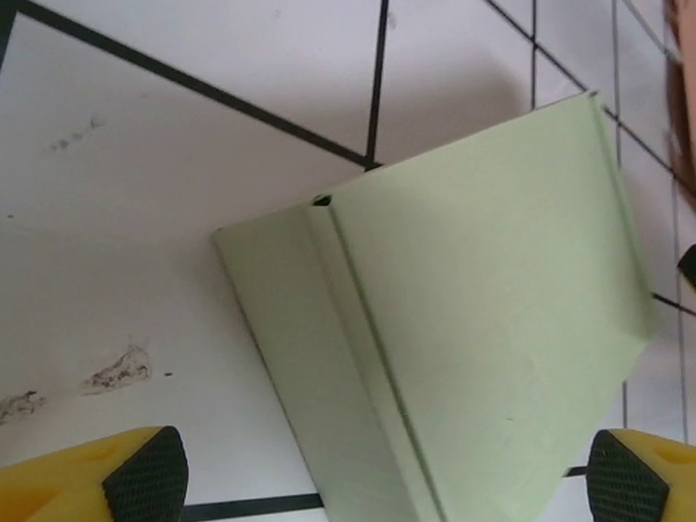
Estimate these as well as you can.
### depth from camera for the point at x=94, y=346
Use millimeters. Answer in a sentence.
The z-distance from the camera to the point at x=94, y=346 is 113 millimeters.

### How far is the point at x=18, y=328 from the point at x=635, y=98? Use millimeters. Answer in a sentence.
A straight line from the point at x=18, y=328 to the point at x=635, y=98 would be 371 millimeters long.

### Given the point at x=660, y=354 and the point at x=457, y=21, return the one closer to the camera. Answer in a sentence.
From the camera's viewpoint, the closer of the point at x=660, y=354 and the point at x=457, y=21 is the point at x=457, y=21.

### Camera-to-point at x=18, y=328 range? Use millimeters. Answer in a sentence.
Measured from the camera, the point at x=18, y=328 is 104 millimeters away.

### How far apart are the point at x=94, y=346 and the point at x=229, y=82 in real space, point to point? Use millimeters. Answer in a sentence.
The Euclidean distance from the point at x=94, y=346 to the point at x=229, y=82 measures 73 millimeters.

